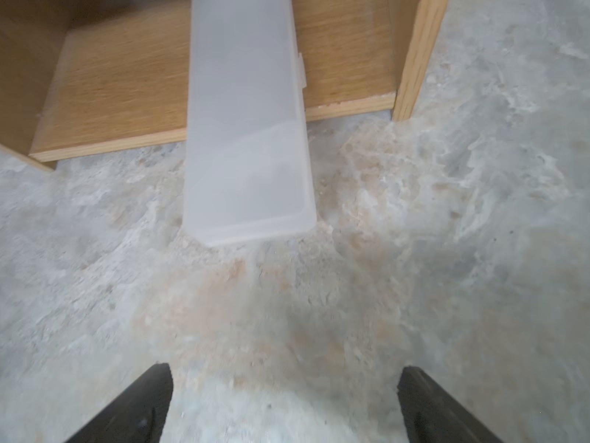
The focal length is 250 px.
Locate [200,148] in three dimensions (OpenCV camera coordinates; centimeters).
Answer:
(-5.7, -4.0, 14.9)

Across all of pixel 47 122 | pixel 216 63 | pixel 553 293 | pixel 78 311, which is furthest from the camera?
pixel 47 122

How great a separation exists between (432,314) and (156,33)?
304 mm

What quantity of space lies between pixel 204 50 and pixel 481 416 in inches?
9.83

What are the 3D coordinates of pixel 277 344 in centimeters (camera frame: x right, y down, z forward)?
(-1.1, 7.0, 14.9)

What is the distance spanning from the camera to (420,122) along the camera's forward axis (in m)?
0.169

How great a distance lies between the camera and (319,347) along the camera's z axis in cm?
14.4

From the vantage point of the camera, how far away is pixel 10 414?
17.6 centimetres

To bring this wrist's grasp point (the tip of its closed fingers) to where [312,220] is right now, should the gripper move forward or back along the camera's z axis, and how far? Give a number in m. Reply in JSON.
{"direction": "forward", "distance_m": 0.041}

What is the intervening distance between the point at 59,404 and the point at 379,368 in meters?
0.226

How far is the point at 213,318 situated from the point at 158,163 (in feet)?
0.441

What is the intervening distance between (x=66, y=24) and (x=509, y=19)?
39.3cm

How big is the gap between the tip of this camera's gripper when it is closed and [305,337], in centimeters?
5.5

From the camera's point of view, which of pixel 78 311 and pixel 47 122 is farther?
pixel 47 122

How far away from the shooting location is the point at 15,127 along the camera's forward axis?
211 millimetres

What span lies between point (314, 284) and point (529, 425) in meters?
0.116

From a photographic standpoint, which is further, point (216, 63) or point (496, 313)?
point (216, 63)

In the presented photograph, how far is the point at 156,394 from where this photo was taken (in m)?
0.079

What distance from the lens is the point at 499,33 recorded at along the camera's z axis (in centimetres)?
17.4

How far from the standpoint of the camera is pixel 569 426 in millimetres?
113

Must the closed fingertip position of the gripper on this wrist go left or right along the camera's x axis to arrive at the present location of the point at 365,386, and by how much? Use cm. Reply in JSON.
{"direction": "right", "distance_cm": 4.1}

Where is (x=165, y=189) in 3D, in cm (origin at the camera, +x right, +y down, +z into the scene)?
(-10.7, -2.4, 20.2)

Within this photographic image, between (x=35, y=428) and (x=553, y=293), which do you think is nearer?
(x=553, y=293)

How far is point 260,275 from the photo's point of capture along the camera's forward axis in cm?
16.4

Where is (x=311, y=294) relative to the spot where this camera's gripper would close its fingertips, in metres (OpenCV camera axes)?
(0.013, -0.012, 0.060)

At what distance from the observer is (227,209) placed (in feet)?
0.439

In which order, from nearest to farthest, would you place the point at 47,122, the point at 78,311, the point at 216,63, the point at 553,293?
the point at 553,293, the point at 216,63, the point at 78,311, the point at 47,122
